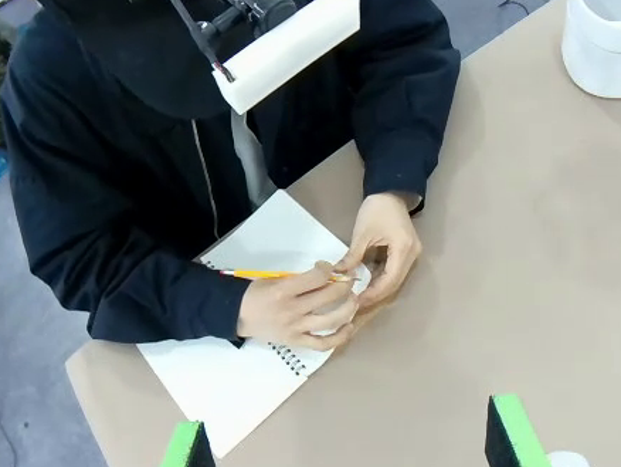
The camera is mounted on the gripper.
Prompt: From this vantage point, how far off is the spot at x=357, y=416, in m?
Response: 0.523 meters

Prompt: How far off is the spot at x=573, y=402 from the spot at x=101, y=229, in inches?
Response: 22.3 inches

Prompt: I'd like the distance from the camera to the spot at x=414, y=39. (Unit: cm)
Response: 61.3 centimeters

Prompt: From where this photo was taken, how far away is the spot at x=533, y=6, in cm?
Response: 181.8 centimeters

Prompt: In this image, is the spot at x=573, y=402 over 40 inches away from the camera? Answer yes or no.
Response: No

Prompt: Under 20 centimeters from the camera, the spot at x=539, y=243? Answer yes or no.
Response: No

